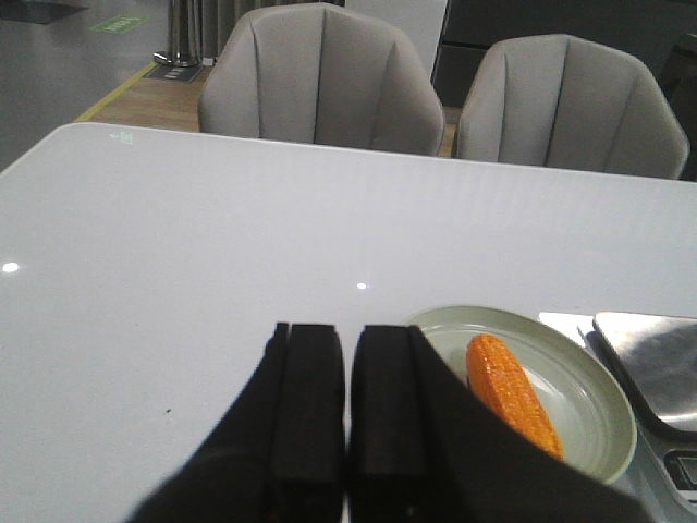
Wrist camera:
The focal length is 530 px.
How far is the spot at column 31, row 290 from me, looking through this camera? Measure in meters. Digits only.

0.500

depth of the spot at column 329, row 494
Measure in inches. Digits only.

2.8

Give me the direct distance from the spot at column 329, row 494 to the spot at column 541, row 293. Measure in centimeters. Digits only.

56.7

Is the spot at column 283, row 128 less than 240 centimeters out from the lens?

yes

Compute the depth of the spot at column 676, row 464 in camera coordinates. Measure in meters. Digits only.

0.385

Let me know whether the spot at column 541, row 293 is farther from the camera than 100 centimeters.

no

